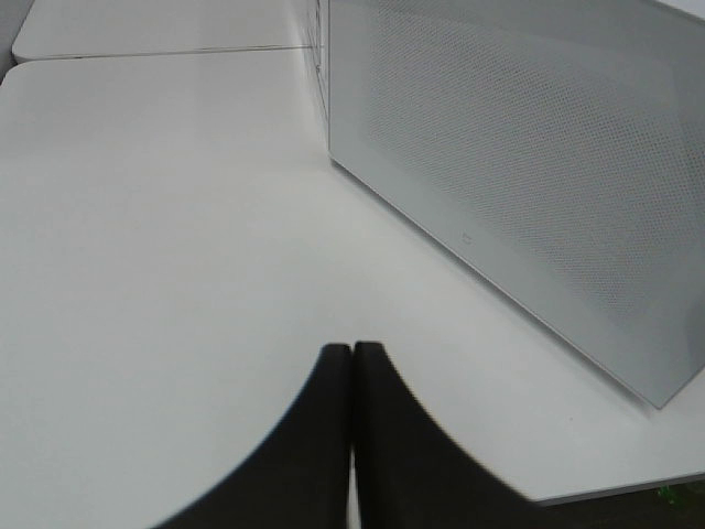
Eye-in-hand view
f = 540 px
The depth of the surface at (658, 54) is 26.1 cm.
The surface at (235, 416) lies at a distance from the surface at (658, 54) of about 32.8 cm.
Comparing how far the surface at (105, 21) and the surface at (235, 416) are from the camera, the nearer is the surface at (235, 416).
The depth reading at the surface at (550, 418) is 38.0 cm.
